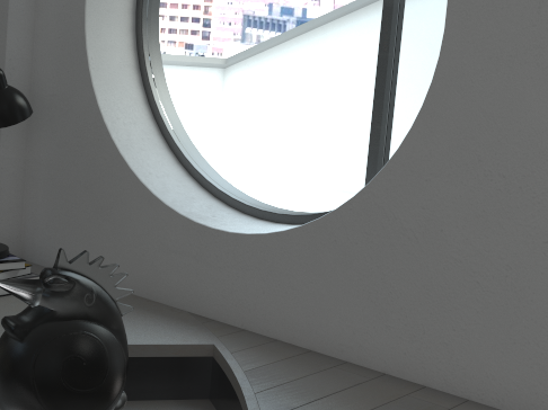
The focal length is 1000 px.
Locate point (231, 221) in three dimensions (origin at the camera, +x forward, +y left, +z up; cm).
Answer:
(342, 15, -6)

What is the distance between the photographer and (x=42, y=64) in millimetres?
3772

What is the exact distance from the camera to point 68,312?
2334 millimetres

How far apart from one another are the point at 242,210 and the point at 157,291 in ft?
1.36

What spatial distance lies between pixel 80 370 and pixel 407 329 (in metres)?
1.01

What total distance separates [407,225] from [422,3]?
37.6 meters

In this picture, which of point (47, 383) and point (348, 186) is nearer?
point (47, 383)

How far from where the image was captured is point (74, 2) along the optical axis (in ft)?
11.9

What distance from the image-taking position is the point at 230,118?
2361cm

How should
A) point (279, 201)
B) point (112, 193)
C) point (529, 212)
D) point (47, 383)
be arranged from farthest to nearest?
1. point (279, 201)
2. point (112, 193)
3. point (529, 212)
4. point (47, 383)

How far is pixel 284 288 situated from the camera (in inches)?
124

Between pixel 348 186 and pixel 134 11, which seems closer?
pixel 134 11

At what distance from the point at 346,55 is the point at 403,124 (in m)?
17.0

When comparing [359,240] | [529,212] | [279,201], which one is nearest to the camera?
[529,212]

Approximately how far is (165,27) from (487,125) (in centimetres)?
3090

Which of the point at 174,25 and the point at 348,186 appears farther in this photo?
the point at 174,25

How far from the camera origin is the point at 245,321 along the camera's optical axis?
3.25m

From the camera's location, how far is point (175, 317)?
3.31m

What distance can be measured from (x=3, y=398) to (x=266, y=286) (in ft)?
3.52

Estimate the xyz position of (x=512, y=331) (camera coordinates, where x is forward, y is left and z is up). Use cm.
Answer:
(269, -63, -33)

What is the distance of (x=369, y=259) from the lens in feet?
9.66

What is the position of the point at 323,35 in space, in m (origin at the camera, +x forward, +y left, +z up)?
(23.14, -1.14, 3.95)

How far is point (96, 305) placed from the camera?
2.38 metres
